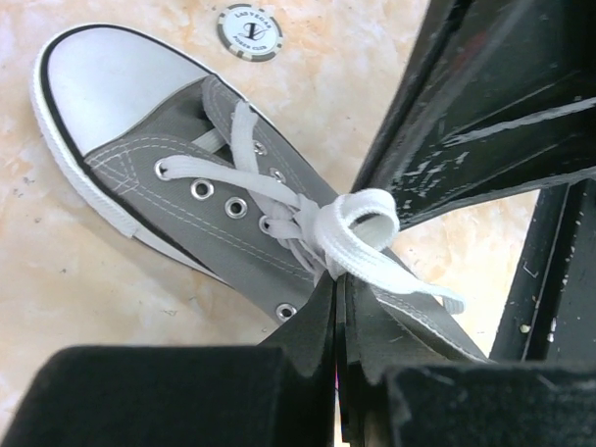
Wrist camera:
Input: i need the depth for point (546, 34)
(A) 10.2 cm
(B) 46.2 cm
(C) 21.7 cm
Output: (A) 10.2 cm
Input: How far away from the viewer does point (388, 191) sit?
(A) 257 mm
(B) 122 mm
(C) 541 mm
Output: (B) 122 mm
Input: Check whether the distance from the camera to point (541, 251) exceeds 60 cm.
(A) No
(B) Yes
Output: (A) No
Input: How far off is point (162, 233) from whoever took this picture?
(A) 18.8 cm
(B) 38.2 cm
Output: (A) 18.8 cm
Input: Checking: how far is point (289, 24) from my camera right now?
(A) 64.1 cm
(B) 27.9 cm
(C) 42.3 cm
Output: (B) 27.9 cm
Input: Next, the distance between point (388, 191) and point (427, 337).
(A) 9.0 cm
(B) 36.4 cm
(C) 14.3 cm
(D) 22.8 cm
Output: (A) 9.0 cm
